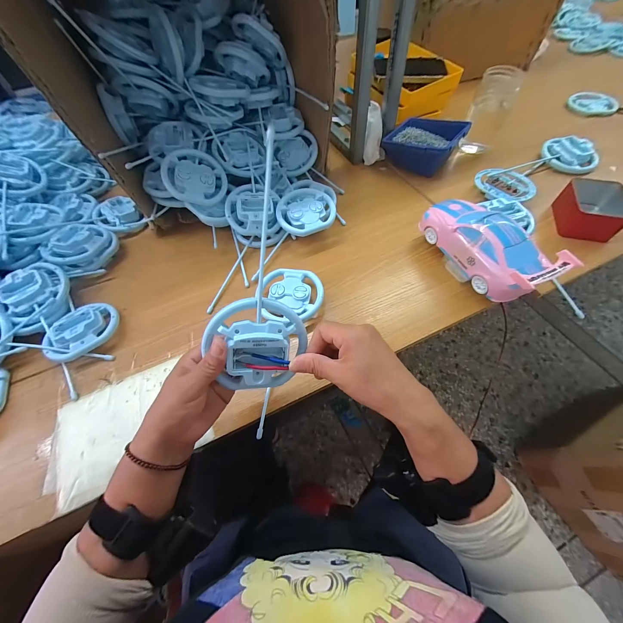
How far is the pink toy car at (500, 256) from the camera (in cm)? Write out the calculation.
Endpoints: (430, 206), (557, 278)
True size ≈ 21.4 cm
Size in pixels = √((557 − 430)² + (278 − 206)²) = 146 px
Focal length ≈ 270 px
Distance = focal length × true size / size in pixels = 270 × 21.4 / 146 = 39.6 cm
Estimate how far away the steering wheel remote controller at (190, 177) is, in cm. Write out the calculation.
Endpoints: (161, 177), (227, 177)
True size ≈ 11.6 cm
Size in pixels = 227 − 161 = 66 px
Distance = focal length × true size / size in pixels = 270 × 11.6 / 66 = 47.5 cm
